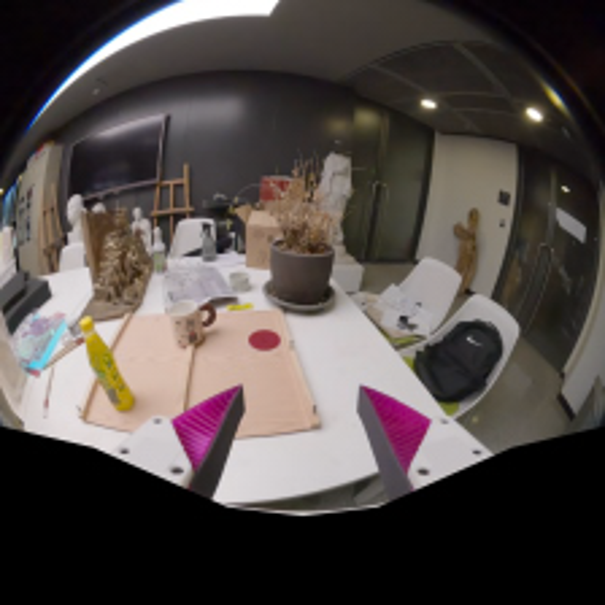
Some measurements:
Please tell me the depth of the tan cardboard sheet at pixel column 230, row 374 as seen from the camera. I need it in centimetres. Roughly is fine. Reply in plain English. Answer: It's about 54 centimeters away.
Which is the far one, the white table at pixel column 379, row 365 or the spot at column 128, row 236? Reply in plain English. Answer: The spot at column 128, row 236 is the farther one.
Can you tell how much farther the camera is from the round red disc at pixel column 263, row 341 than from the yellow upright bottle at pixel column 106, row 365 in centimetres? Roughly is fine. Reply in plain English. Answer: About 34 centimeters.
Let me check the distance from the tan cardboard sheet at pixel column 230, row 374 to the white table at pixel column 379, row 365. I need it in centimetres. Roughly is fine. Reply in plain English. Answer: Just about 39 centimeters.
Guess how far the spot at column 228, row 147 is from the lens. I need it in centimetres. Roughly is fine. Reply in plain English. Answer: It's roughly 215 centimeters from the lens.
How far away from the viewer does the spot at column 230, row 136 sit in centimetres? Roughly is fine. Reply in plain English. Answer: That's 209 centimeters.
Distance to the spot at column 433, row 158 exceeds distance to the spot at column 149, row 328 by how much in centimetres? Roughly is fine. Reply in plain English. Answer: 250 centimeters farther.
